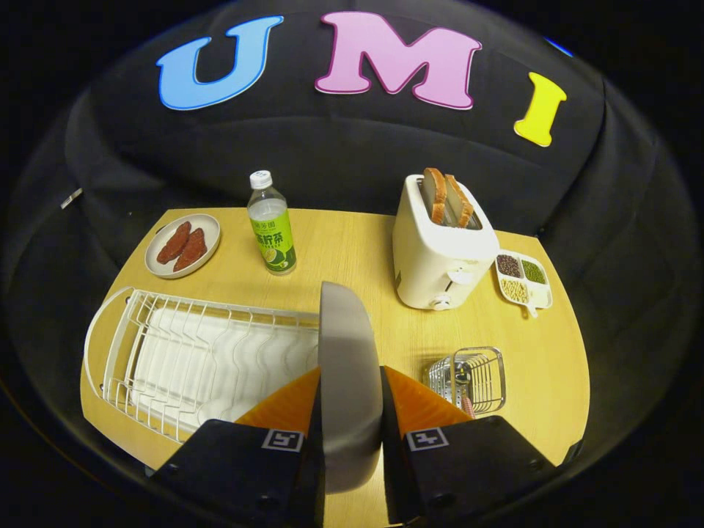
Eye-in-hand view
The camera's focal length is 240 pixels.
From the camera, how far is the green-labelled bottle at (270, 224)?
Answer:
Around 0.322 metres.
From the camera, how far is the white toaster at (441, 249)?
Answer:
Around 0.277 metres.
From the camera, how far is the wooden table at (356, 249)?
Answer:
Around 0.485 metres.
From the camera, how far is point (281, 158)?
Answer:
Around 0.487 metres.
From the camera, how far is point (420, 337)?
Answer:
Around 0.352 metres.
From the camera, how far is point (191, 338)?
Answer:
Around 0.307 metres.
